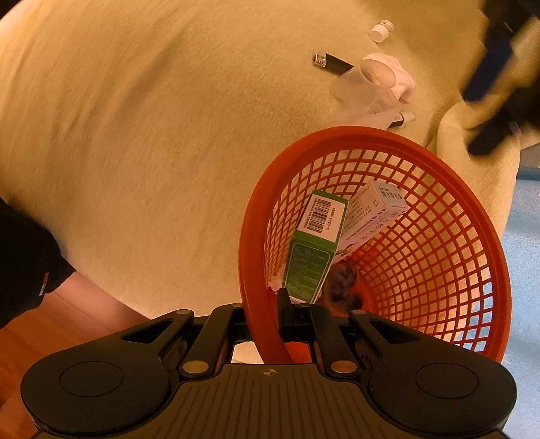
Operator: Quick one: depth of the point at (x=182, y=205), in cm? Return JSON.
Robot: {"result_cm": 25.0}
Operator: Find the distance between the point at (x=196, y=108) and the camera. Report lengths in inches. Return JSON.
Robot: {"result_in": 9.5}
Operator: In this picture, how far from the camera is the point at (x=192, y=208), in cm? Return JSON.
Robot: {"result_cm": 25.3}
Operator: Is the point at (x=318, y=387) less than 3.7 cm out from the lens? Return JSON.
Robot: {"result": false}
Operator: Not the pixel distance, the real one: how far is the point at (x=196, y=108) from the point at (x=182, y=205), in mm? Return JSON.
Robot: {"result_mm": 105}
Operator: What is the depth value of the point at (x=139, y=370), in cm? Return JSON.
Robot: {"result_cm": 4.8}
